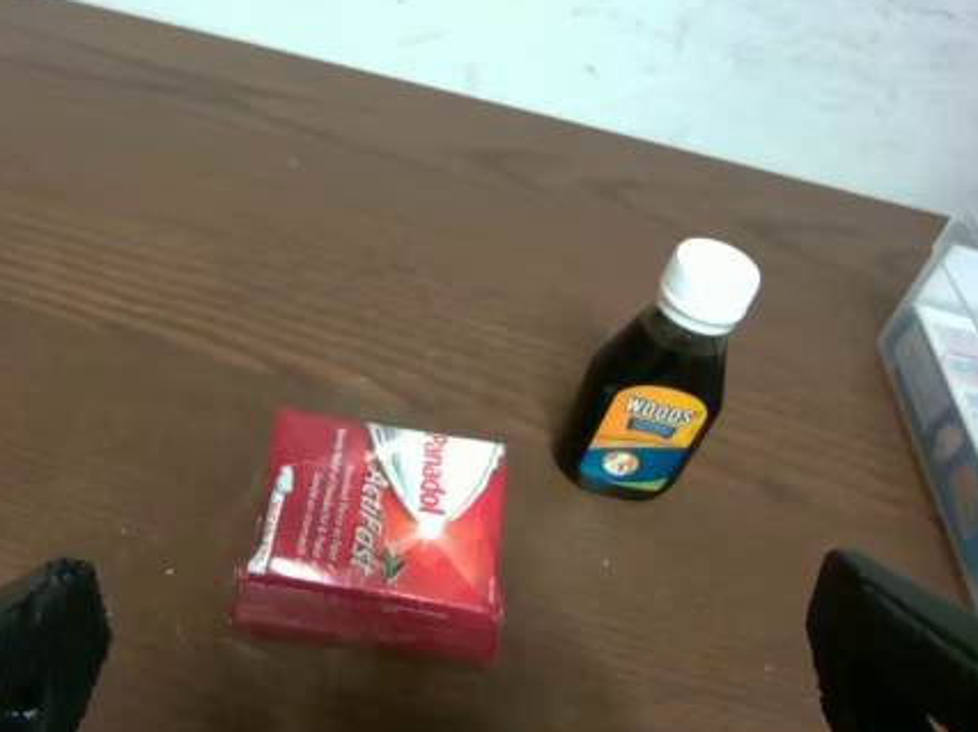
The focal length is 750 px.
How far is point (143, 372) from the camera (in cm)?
31.7
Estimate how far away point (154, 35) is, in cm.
58.2
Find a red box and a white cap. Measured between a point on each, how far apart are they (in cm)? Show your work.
Red box: pixel (370, 570), depth ≈ 23.1 cm
White cap: pixel (712, 274), depth ≈ 25.1 cm
Offset in the image plane ≈ 14.7 cm
Depth offset = 25.1 − 23.1 = 2.0 cm
Straight-line distance = √(offset in the image plane² + depth offset²) = √(14.7² + 2.0²) = 14.8 cm
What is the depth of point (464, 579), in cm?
23.5
